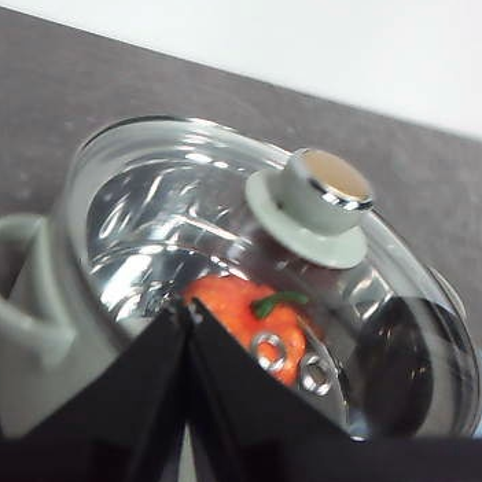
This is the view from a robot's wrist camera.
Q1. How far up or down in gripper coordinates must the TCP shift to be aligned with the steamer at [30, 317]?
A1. 6.8 centimeters down

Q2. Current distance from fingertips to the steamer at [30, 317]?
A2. Around 14.5 centimeters

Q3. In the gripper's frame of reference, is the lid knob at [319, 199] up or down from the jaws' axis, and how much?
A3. 3.2 centimeters down

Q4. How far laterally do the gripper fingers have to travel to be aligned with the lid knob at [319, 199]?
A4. 6.2 centimeters right

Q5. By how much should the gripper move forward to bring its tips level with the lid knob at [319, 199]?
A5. Around 15.4 centimeters

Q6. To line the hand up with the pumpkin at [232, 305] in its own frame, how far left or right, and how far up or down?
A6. 2.8 centimeters right, 11.6 centimeters down

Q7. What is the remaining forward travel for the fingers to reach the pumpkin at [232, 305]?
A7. Around 20.2 centimeters

